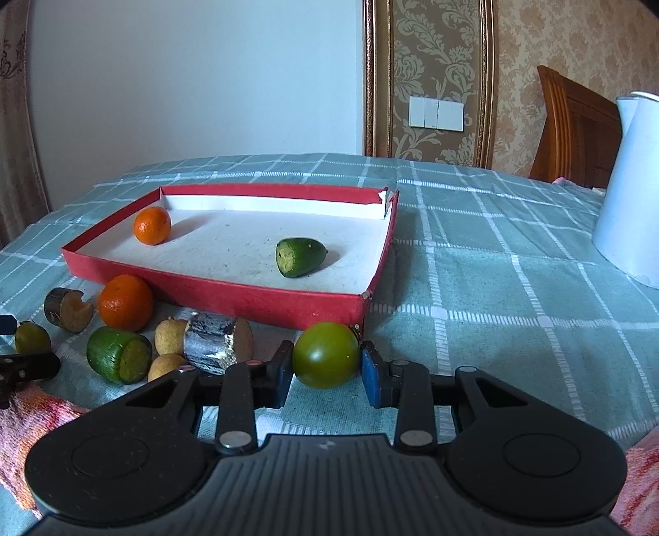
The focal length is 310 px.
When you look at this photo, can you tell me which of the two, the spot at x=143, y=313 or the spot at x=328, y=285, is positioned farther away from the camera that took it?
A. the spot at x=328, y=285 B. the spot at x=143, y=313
A
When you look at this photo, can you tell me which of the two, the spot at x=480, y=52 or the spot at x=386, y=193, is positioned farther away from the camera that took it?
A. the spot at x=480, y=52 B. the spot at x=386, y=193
A
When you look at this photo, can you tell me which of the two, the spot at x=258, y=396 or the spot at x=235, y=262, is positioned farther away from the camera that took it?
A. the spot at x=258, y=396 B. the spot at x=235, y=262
B
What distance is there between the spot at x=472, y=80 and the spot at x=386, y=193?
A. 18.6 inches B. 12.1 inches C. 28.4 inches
C
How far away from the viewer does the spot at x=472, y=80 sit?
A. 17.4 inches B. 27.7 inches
B
